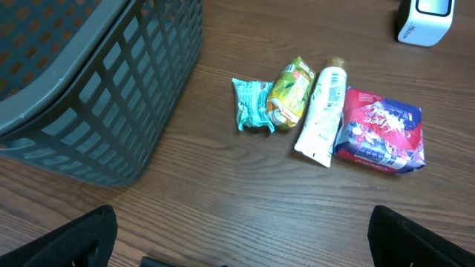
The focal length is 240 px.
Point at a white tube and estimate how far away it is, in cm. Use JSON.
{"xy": [314, 144], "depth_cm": 40.6}
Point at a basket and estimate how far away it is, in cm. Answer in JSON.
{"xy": [84, 118], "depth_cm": 19.9}
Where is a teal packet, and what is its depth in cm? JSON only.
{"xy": [253, 91], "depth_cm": 45.4}
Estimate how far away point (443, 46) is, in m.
0.562
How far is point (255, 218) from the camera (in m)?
0.377
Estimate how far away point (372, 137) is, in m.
0.379
